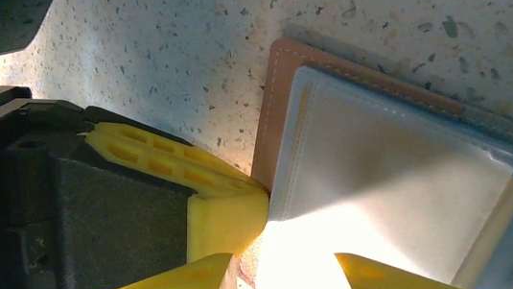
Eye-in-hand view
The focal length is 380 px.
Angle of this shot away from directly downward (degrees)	47 degrees
